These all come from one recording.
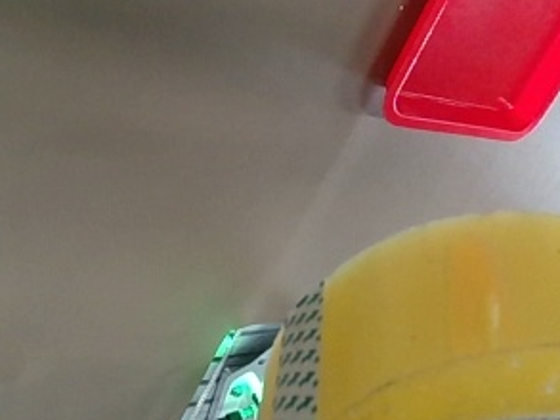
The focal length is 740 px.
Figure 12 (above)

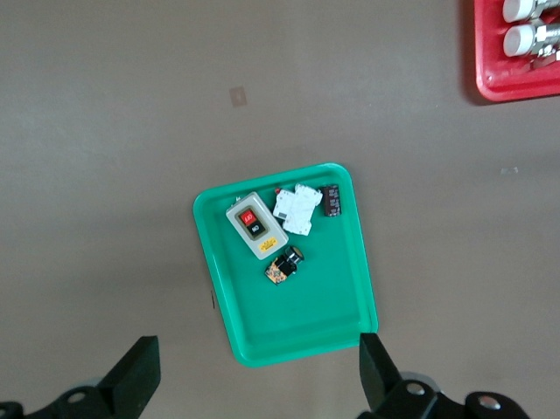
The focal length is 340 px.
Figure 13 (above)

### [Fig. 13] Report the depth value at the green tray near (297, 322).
24.6 inches

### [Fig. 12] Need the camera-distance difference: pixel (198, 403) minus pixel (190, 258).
7.2 inches

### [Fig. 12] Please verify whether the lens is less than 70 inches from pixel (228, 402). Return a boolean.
true

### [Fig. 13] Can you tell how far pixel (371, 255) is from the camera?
23.9 inches

